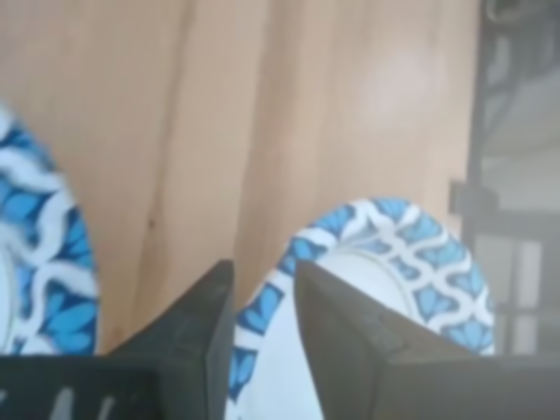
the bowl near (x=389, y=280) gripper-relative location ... 8.6 centimeters to the right, 6.2 centimeters down, 10.8 centimeters forward.
